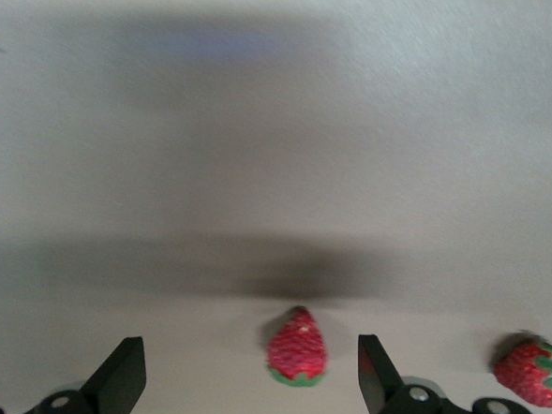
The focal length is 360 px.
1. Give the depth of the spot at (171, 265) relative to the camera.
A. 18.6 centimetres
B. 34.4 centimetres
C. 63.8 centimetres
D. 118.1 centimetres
A. 18.6 centimetres
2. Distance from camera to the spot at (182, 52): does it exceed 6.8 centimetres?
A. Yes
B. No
A. Yes
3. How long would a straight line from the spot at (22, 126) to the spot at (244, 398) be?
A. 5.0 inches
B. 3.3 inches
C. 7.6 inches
C. 7.6 inches
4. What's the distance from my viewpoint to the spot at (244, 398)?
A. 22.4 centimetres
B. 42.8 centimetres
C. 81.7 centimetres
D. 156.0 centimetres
A. 22.4 centimetres
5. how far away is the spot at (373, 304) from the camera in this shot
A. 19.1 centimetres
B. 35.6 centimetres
A. 19.1 centimetres
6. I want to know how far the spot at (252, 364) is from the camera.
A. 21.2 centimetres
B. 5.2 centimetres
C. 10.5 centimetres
A. 21.2 centimetres
